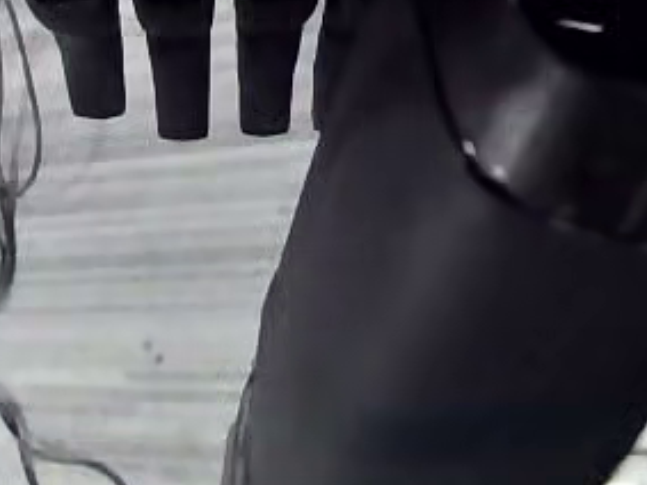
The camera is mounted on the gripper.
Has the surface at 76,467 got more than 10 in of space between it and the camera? Yes.
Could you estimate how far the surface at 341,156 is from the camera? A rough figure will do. 8 cm.
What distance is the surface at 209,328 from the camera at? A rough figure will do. 66 cm.
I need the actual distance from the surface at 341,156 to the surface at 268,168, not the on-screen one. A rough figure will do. 57 cm.
